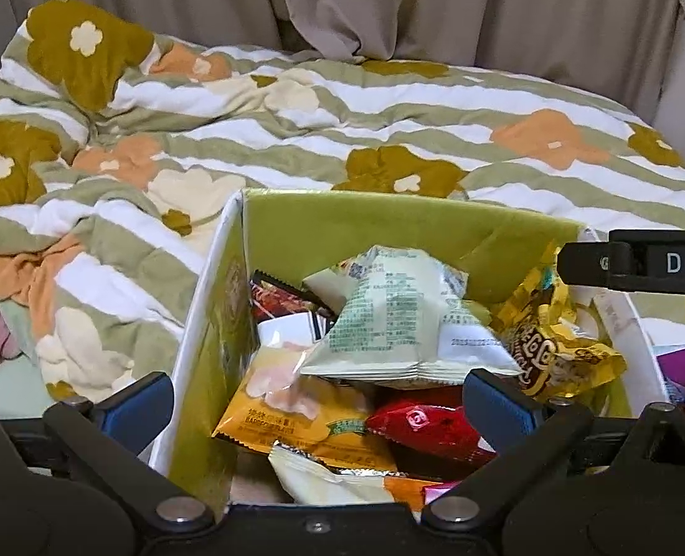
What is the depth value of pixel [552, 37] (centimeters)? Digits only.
116.3
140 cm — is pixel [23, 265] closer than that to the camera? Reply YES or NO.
YES
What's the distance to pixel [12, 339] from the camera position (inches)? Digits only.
21.0
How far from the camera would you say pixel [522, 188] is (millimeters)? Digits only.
788
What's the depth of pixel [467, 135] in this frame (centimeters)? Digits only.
92.1
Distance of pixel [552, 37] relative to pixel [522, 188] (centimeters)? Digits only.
74.3
